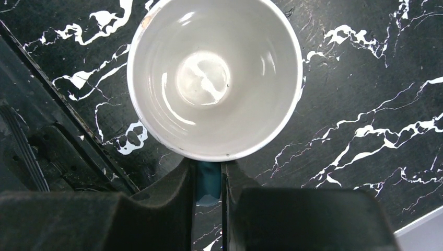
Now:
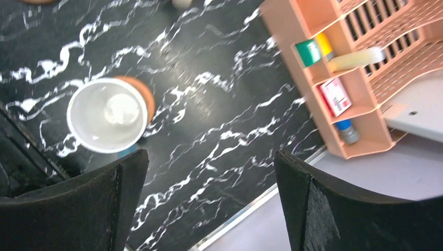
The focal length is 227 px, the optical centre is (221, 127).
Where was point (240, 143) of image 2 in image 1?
[384, 145]
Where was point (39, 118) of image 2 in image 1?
[94, 99]
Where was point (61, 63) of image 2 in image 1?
[121, 14]
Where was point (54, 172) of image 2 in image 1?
[115, 176]
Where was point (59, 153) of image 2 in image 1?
[120, 149]
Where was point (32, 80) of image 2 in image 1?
[84, 41]
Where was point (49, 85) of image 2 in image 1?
[105, 49]
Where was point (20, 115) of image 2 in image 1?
[70, 95]
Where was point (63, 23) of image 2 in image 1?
out of view
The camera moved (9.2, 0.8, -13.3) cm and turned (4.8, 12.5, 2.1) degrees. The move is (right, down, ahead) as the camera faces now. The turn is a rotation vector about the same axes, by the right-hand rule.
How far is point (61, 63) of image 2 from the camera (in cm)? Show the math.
Match in image 1: (121, 14)
Lens distortion: small
Corrected for the turn = (121, 14) rotated by (-4.8, -12.5, -2.1) degrees = (56, 29)
Disparity in y = 29 - 63 = -34 px
Pixels from centre = 29 - 127 = -98 px
Depth = (focal length * move down - pixels from centre * move ahead) / disparity = (227 * 0.8 - (-98) * (-13.3)) / (-34) = (181.6 - 1303.4) / (-34) = -1121.8 / (-34) = 33.0 cm
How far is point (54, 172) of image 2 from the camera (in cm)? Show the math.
Match in image 1: (115, 176)
Lens distortion: small
Corrected for the turn = (115, 176) rotated by (-4.8, -12.5, -2.1) degrees = (45, 211)
Disparity in y = 211 - 172 = 39 px
Pixels from centre = 211 - 127 = 84 px
Depth = (focal length * move down - pixels from centre * move ahead) / disparity = (227 * 0.8 - 84 * (-13.3)) / 39 = (181.6 - (-1117.2)) / 39 = 1298.8 / 39 = 33.3 cm
